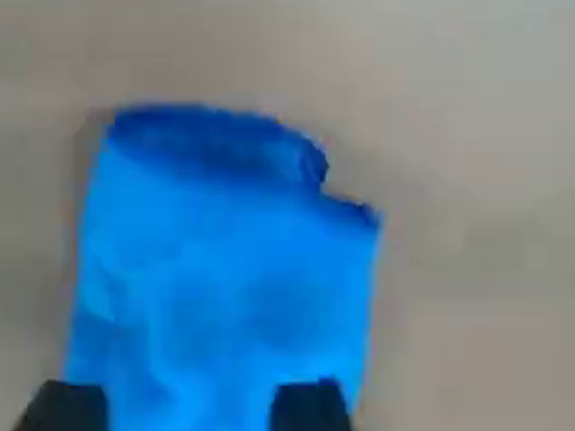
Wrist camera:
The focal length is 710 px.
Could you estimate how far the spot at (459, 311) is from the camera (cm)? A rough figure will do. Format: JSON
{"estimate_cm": 27}
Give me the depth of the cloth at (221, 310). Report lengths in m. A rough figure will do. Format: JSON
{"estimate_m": 0.23}
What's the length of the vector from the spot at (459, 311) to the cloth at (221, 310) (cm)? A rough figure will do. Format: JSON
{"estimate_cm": 9}
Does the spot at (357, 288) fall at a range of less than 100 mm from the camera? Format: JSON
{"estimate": false}
